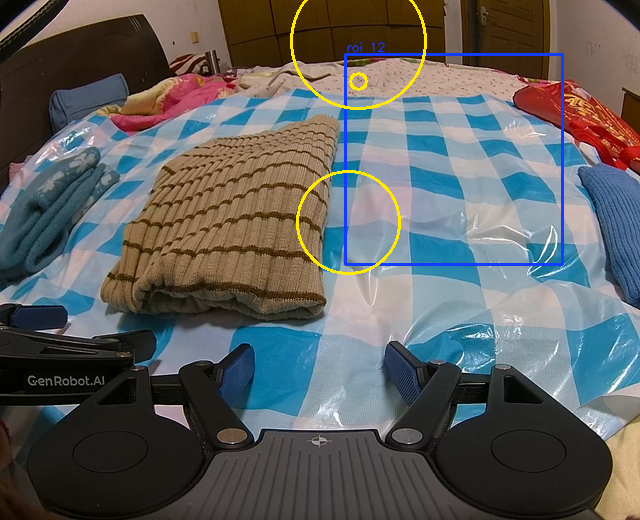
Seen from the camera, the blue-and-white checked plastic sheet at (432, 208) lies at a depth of 25.1 cm.
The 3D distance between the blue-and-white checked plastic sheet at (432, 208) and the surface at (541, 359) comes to 16.4 cm.
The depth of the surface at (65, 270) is 24.6 cm.
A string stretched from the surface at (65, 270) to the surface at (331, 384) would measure 31.9 cm.
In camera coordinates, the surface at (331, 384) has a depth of 14.6 cm.
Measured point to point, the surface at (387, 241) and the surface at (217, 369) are 17.0 cm apart.
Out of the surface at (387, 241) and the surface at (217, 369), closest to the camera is the surface at (217, 369).
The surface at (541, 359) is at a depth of 13.1 cm.
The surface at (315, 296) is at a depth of 17.1 cm.
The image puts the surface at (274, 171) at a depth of 21.3 cm.
